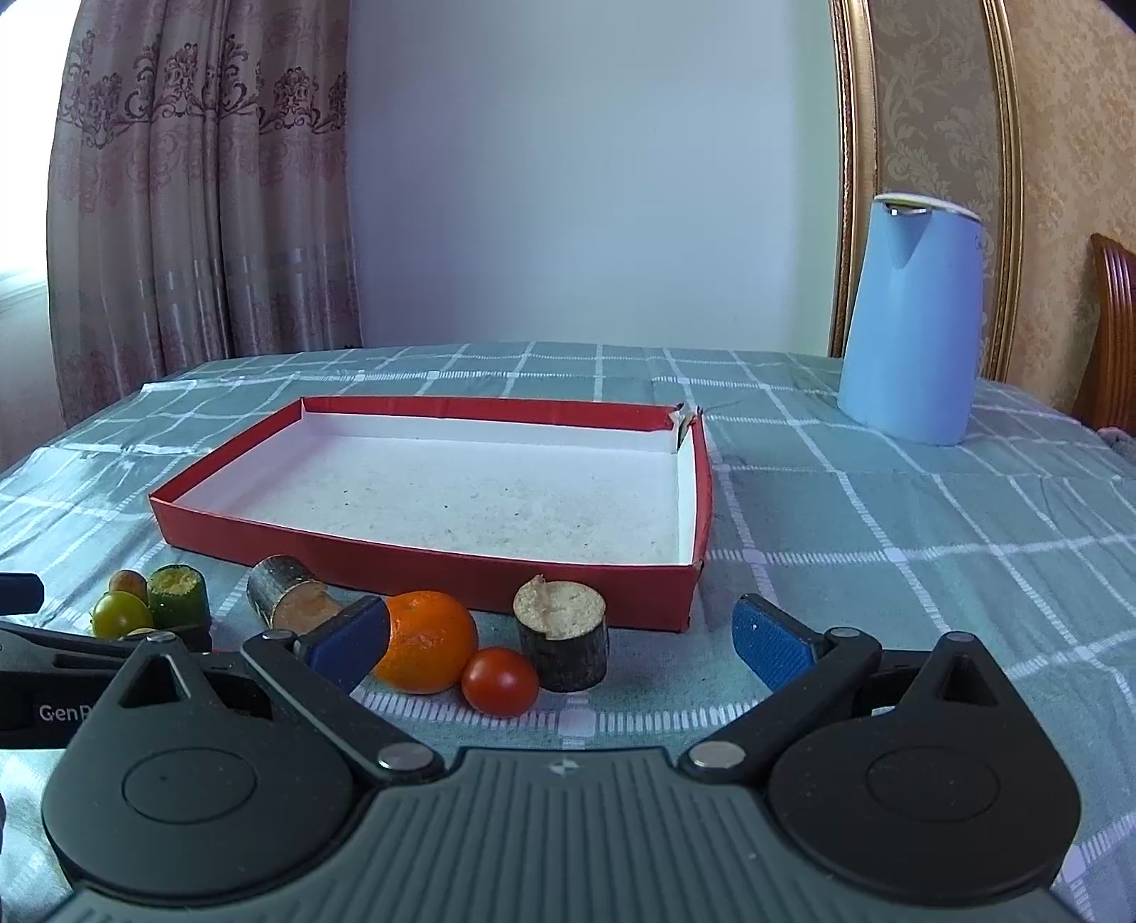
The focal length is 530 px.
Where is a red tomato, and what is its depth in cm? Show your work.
Position in the image: (498, 681)
Edge pixels: (464, 669), (537, 696)
Apparent size = sqrt((537 - 464)^2 + (696 - 669)^2) = 78 px
Actual size: about 2.8 cm
Depth = focal length * actual size / apparent size = 530 * 2.8 / 78 = 19.0 cm
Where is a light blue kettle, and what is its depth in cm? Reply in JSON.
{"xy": [909, 376], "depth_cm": 41.6}
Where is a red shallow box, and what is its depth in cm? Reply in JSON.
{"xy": [467, 498], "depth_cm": 33.2}
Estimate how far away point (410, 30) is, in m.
0.994
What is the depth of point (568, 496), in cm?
33.3
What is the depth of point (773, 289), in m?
1.034
